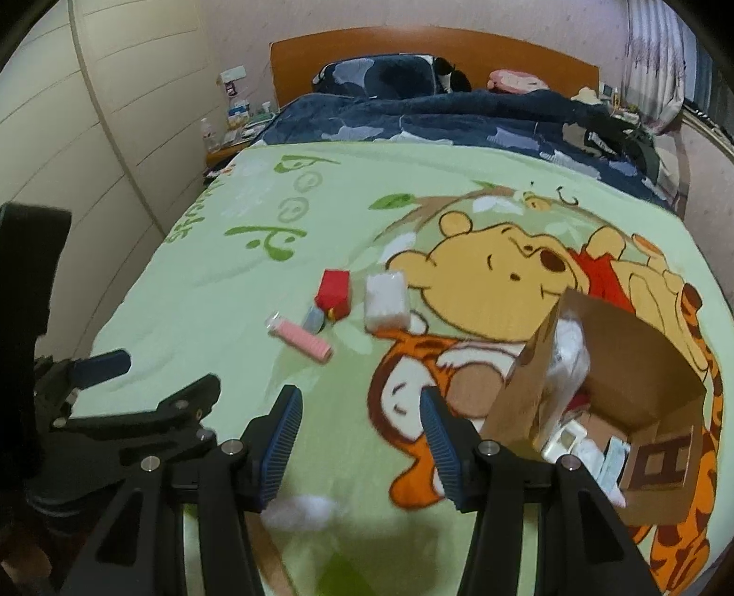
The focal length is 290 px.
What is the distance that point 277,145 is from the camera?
873mm

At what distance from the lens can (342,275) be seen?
41.2 centimetres

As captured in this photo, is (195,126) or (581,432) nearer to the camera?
(581,432)

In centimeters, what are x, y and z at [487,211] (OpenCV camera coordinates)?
(24.2, -17.6, 53.0)

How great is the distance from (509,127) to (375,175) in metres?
0.707

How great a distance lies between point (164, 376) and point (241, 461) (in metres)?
0.414

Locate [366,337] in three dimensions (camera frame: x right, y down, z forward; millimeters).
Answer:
(-1, 54, 394)

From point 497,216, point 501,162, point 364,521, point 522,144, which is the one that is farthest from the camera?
point 522,144

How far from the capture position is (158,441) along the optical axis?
0.252 feet

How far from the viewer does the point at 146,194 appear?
0.993 meters

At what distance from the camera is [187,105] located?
1.084 m

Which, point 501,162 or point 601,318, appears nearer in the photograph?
point 601,318

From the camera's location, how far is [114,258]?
2.851ft

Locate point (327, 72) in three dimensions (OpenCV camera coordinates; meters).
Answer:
(-0.195, -1.190, 1.166)

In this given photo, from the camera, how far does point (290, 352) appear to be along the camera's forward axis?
0.385m

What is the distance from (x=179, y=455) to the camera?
0.078 metres

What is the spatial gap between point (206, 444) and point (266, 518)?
26.1 centimetres

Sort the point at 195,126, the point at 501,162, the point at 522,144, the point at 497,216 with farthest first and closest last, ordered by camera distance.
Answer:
the point at 195,126 > the point at 522,144 > the point at 501,162 > the point at 497,216

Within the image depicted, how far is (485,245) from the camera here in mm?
476

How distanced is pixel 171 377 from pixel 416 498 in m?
0.387

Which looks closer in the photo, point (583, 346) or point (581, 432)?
point (583, 346)

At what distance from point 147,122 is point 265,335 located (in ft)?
4.371

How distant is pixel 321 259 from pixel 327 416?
26.7cm
